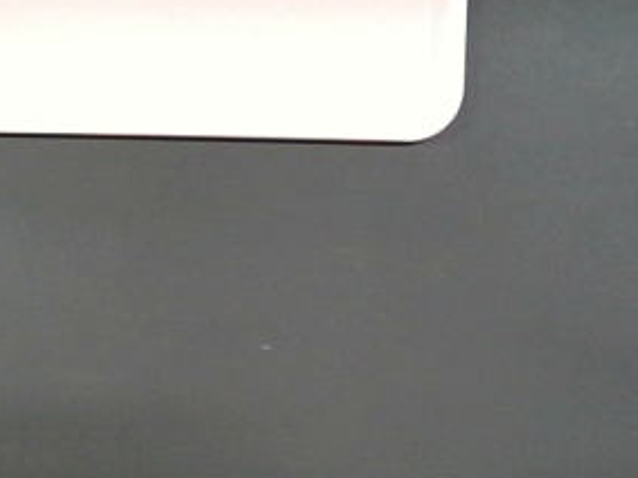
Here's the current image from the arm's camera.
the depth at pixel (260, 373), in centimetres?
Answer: Around 59 centimetres.
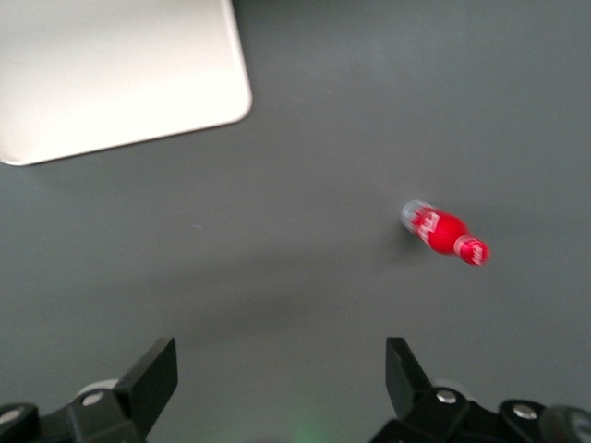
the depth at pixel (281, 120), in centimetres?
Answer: Around 52 centimetres.
